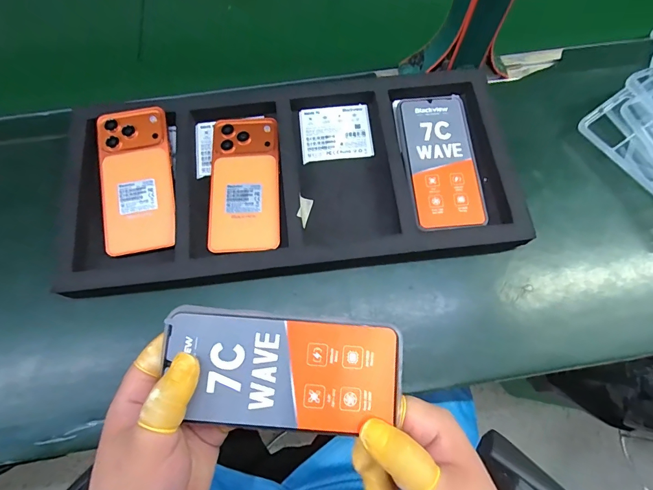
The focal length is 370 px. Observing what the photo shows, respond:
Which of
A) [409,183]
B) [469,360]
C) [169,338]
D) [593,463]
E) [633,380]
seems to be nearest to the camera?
[169,338]

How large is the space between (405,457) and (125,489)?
6.75 inches

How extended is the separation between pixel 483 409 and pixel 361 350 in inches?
37.90

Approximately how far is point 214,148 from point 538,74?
0.425m

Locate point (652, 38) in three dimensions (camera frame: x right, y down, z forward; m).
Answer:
(0.440, -0.278, 0.503)

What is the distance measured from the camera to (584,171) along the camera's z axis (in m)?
0.447

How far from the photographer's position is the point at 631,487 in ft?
3.357

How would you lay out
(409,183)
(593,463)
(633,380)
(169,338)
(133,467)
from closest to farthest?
(133,467), (169,338), (409,183), (633,380), (593,463)

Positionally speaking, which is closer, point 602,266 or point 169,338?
point 169,338

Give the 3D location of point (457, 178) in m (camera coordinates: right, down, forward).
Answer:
(0.145, -0.073, 0.413)

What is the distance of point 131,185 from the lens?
40.3 centimetres

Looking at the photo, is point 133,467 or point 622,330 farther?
point 622,330

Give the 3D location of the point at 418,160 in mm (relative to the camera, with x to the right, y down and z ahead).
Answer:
(104, -95, 419)

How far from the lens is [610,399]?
0.597 m

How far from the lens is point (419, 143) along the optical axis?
42.7 cm

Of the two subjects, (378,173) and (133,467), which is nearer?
(133,467)

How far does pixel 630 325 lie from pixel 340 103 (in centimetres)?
39.6

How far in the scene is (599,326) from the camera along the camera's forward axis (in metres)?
0.380

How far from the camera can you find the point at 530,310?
39.4cm

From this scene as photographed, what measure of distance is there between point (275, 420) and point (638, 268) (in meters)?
0.417

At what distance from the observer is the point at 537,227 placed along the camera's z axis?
42.7 centimetres

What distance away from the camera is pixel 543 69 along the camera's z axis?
1.617ft

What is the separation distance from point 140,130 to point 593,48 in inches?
23.37
